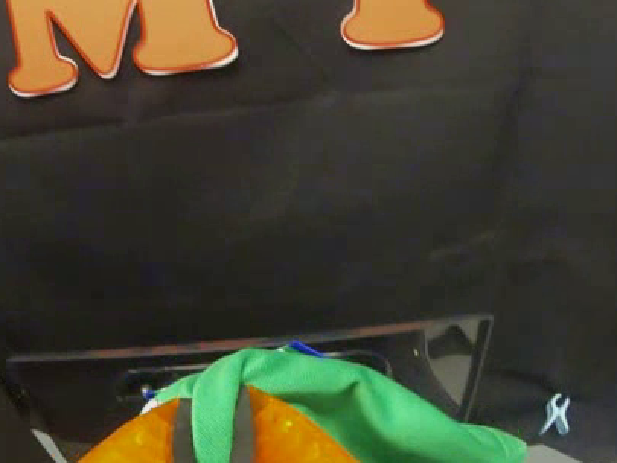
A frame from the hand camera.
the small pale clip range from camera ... 104.6 cm
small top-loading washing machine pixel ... no small top-loading washing machine visible
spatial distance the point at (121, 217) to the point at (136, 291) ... 19.2 cm
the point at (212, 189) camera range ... 83.0 cm
